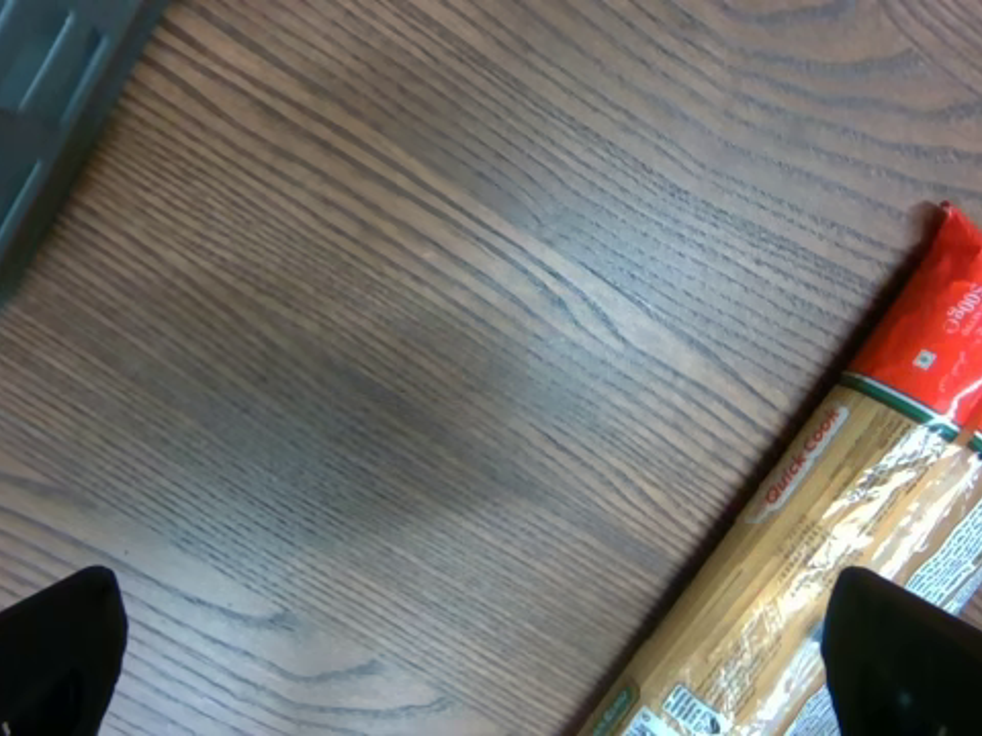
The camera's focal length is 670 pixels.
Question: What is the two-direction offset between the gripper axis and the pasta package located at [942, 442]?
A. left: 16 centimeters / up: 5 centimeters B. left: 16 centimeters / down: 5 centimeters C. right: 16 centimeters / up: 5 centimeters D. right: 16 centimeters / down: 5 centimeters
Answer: D. right: 16 centimeters / down: 5 centimeters

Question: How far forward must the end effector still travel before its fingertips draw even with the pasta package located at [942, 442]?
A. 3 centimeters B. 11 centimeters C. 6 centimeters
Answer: B. 11 centimeters

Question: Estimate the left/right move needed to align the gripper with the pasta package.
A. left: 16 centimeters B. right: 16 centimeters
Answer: B. right: 16 centimeters

